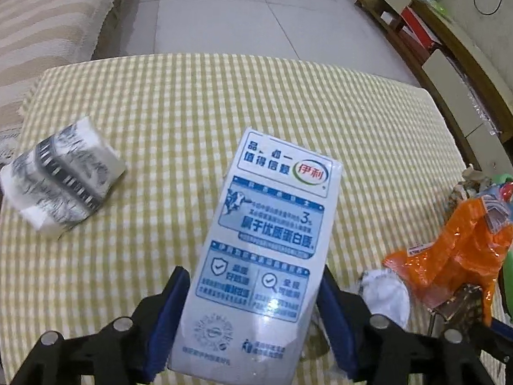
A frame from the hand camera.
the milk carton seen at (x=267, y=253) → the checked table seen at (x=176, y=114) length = 16.4 cm
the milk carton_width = 5.1 cm
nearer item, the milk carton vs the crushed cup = the milk carton
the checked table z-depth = 21.8 cm
